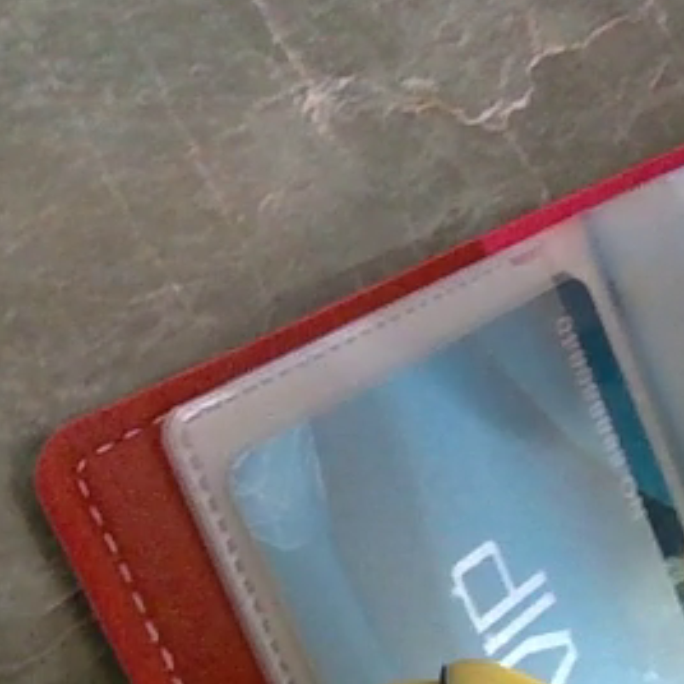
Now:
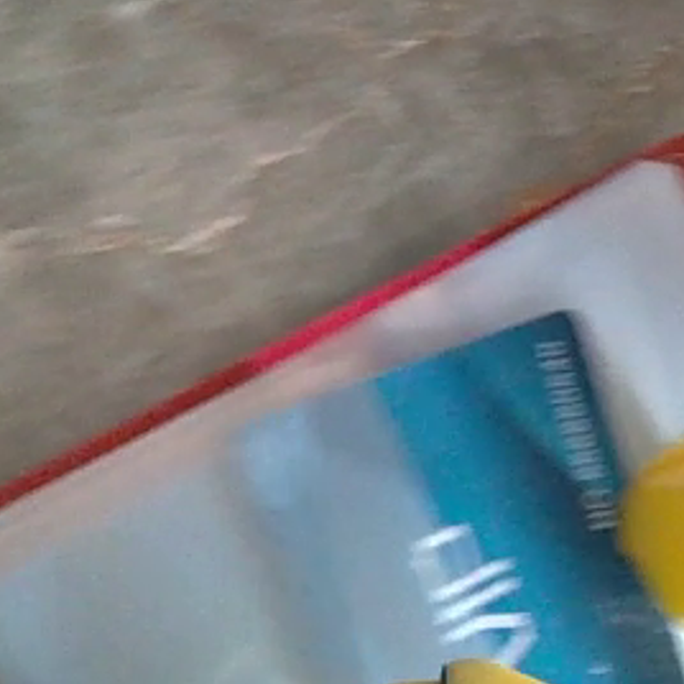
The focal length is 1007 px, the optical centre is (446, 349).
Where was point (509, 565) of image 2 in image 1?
moved
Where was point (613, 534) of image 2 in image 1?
moved
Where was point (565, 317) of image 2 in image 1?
moved
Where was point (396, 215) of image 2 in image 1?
[661, 125]
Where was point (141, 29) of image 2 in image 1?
out of view
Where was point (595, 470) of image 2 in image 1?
moved
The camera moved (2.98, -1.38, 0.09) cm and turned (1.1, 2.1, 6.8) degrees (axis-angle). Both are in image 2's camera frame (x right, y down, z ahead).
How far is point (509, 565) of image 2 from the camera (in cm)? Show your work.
In image 1: it moved, so can't triangulate
Estimated depth ≈ 12.9 cm
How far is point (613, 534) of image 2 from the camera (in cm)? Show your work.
In image 1: it moved, so can't triangulate
Estimated depth ≈ 13.9 cm
